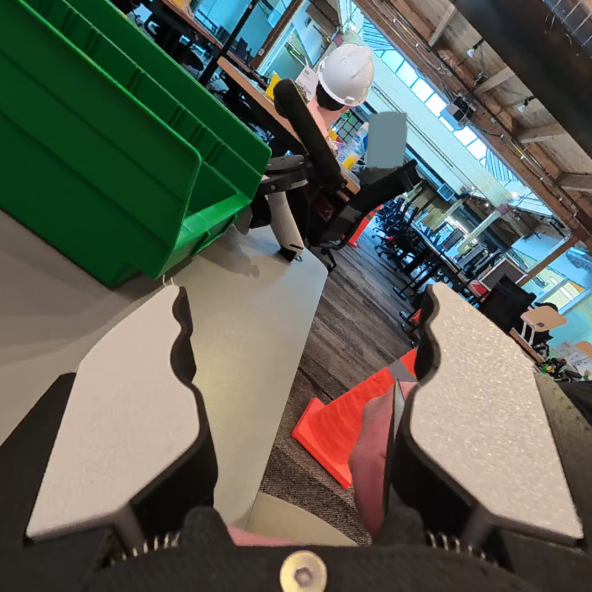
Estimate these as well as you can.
Operator: Depth estimate for the spot at pixel (331, 81), please. Answer in meters. No need to be exact. Tell me briefly.
Robot: 1.47m.
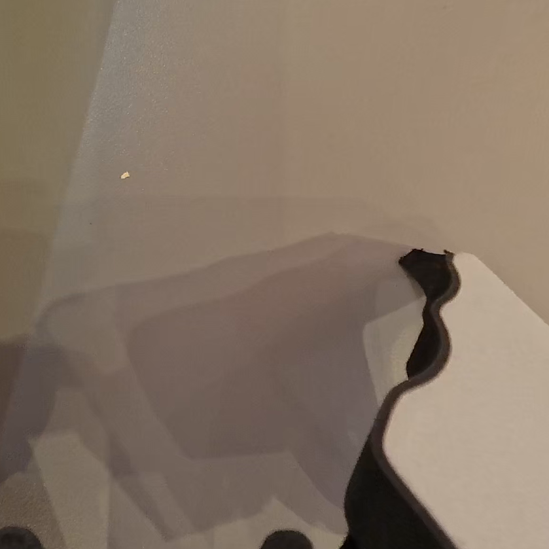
Operator: Depth estimate for the spot at pixel (453, 103), please. Answer in meters. No need to be exact. Tell me briefly.
Robot: 0.16m.
